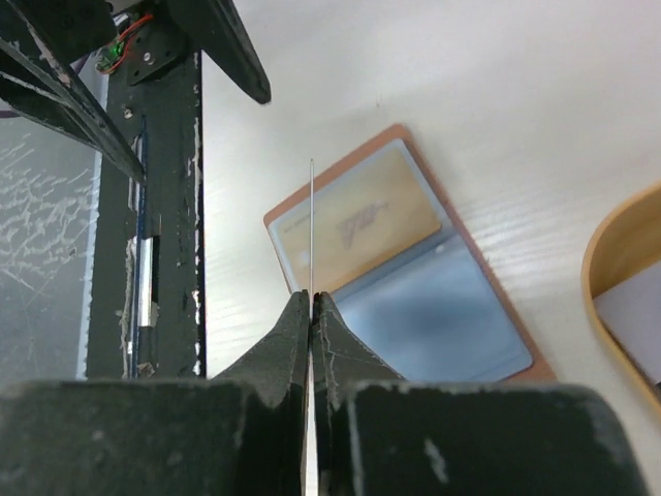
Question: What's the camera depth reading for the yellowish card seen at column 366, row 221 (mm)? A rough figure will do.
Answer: about 244 mm

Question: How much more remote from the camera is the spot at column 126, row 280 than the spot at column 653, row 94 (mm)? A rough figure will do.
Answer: about 135 mm

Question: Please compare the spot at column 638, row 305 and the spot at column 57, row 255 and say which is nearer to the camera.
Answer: the spot at column 638, row 305

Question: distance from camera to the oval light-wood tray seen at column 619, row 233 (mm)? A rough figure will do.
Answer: about 171 mm

